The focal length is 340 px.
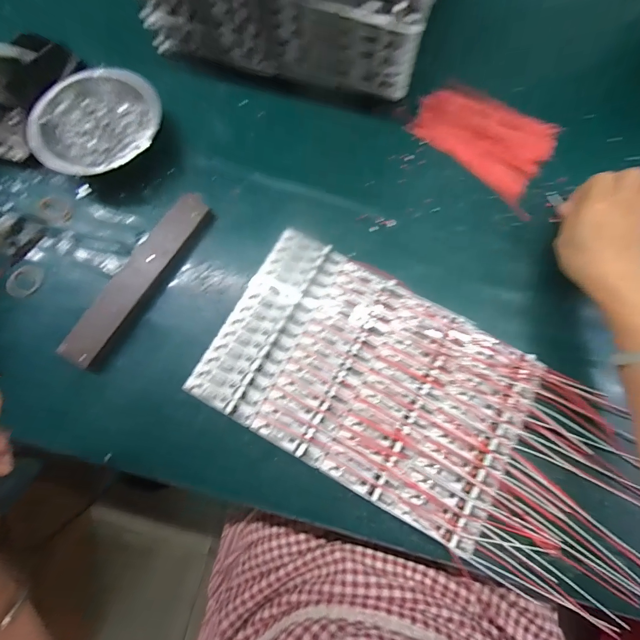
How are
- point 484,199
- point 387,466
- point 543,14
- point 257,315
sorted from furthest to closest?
point 543,14, point 484,199, point 257,315, point 387,466

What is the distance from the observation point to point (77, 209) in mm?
366

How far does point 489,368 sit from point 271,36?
16.20 inches

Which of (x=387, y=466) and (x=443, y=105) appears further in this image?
(x=443, y=105)

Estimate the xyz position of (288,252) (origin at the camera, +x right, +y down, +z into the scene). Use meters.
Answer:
(-0.033, -0.072, 0.361)

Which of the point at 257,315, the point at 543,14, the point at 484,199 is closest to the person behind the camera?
the point at 257,315

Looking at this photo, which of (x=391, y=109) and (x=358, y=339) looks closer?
(x=358, y=339)

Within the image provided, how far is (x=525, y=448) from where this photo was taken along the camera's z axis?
0.32 meters

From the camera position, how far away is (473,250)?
15.25 inches

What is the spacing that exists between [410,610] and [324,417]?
0.20m

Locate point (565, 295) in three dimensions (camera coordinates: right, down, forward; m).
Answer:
(0.270, -0.027, 0.374)

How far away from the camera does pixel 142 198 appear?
14.77 inches

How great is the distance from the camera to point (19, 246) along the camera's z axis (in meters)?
0.25

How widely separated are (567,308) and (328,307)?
267 mm

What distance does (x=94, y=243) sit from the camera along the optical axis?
35.7cm

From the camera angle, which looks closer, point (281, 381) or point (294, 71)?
point (281, 381)

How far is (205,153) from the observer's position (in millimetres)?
381

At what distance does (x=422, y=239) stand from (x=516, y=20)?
1.422 ft

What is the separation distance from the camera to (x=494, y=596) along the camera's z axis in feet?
1.13

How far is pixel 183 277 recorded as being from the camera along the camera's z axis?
353 mm

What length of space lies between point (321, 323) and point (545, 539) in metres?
0.28

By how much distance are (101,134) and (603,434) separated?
1.967ft

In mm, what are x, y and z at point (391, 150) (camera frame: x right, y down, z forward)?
(83, -197, 393)
